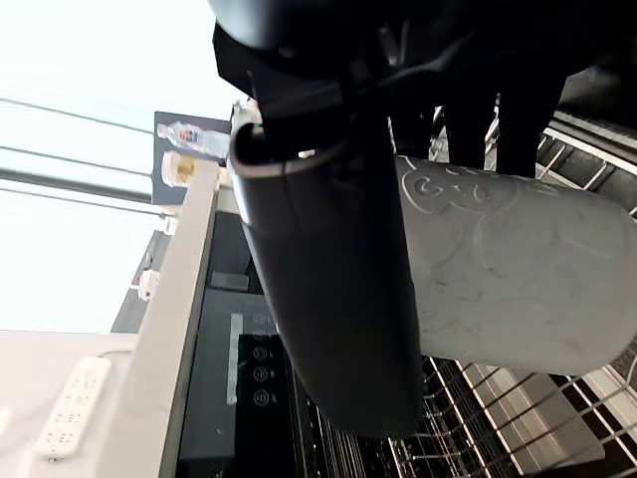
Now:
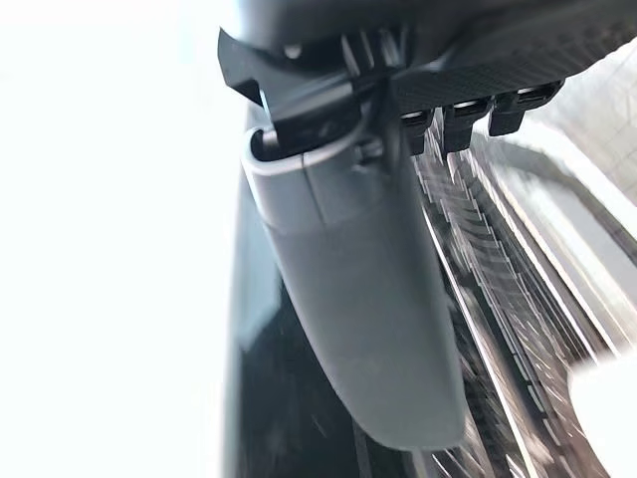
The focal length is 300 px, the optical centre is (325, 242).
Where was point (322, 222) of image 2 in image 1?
moved
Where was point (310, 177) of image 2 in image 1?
moved
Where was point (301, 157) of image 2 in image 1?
moved
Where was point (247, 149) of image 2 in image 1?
on the gripper
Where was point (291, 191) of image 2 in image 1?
moved
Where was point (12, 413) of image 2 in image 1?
out of view
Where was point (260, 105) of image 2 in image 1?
on the gripper
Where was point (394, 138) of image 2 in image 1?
on the gripper
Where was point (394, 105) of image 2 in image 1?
on the gripper
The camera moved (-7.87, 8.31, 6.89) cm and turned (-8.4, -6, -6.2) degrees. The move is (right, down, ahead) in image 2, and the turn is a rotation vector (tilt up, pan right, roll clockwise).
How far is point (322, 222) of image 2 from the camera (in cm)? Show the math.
In image 1: it moved, so can't triangulate
Depth by eye ~ 5.2 cm
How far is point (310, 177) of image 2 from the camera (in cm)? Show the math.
In image 1: it moved, so can't triangulate
Depth by eye ~ 4.7 cm
